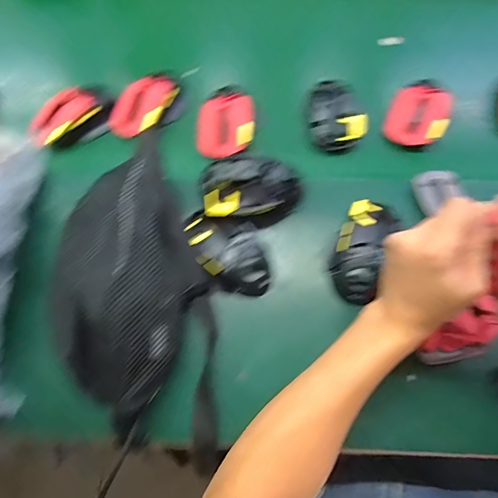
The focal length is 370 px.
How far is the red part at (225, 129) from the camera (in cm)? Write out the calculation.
Endpoints: (223, 92), (223, 158)
Actual size ~ 8.5 cm
Apparent size = 158 - 92 = 66 px
Distance from the camera = focal length * actual size / apparent size = 370 * 8.5 / 66 = 47.7 cm
